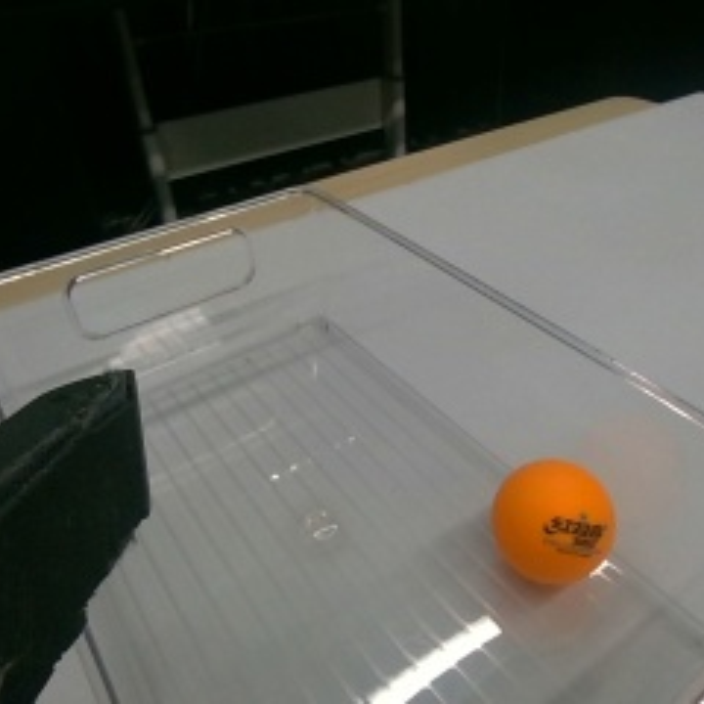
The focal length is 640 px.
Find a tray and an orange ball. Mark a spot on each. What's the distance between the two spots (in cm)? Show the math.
Tray: pixel (359, 382), depth ~ 31.4 cm
Orange ball: pixel (552, 517), depth ~ 19.7 cm
Difference across the image ~ 7.6 cm
Depth difference = 31.4 - 19.7 = 11.7 cm
Total distance = sqrt(difference across the image**2 + depth difference**2) = sqrt(7.6**2 + 11.7**2) = 14.0 cm
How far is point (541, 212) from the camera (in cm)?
46.6
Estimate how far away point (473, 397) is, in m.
0.305
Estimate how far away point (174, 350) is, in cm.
33.9
